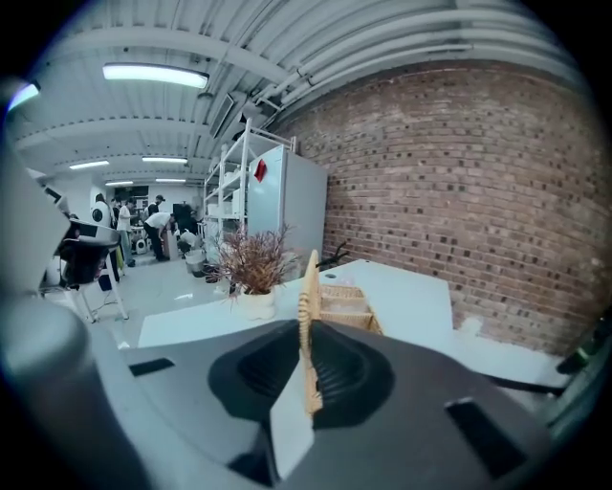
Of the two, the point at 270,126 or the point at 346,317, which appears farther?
the point at 270,126

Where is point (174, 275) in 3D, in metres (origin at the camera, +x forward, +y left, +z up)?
(2.081, 2.425, -0.527)

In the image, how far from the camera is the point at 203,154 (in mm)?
3291

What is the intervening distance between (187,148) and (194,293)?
3756 mm

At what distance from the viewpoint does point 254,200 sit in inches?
46.24

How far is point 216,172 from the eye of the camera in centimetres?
233.8

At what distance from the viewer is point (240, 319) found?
35.8 cm

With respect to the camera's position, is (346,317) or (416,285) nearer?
(346,317)

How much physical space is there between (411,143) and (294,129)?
58.37 inches

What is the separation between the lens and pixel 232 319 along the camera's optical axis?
0.354 meters

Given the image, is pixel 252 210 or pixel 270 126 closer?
pixel 252 210

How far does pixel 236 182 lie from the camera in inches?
59.39

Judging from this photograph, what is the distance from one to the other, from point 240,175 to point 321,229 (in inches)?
37.36

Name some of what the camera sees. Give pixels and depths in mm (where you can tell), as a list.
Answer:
- box [349, 304]: 331 mm
- thin woven lid [309, 307]

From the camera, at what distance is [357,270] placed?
821 millimetres

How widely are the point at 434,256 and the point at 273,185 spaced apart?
48.78 inches

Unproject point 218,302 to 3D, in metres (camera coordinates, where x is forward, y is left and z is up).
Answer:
(0.414, 0.289, -0.185)

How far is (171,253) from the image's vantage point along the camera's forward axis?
2.818 meters
